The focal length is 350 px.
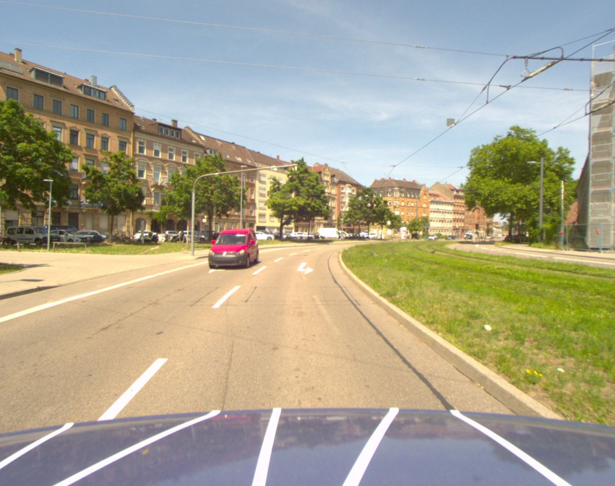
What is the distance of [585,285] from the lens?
10.8 metres

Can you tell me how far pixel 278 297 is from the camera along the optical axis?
30.5 feet

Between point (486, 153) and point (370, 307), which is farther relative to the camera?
point (486, 153)

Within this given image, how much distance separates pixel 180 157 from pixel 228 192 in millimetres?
21216

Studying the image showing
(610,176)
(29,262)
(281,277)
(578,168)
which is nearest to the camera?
(281,277)

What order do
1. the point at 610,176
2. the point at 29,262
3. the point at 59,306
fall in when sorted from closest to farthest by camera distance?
the point at 59,306
the point at 29,262
the point at 610,176

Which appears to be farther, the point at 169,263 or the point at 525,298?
the point at 169,263

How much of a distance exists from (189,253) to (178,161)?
34.2m

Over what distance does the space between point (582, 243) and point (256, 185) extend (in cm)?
5317

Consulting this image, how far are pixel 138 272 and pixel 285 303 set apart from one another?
9218mm

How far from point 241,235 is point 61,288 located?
304 inches

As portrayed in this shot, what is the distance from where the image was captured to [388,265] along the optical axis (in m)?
16.6

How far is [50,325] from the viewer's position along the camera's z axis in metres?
6.11

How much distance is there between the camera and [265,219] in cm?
7329

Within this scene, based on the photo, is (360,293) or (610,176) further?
(610,176)

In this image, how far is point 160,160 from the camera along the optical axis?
51044 mm

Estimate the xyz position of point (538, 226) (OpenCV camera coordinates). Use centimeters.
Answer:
(2350, -179, 3820)

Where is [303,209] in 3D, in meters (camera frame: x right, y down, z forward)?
(-1.18, -5.37, 56.23)

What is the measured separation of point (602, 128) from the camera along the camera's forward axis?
28095mm

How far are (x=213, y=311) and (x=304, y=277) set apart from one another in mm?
6267

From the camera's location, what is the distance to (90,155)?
4220cm

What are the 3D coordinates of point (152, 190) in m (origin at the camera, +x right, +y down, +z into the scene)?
(-23.84, -7.88, 50.25)

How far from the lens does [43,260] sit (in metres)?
17.1
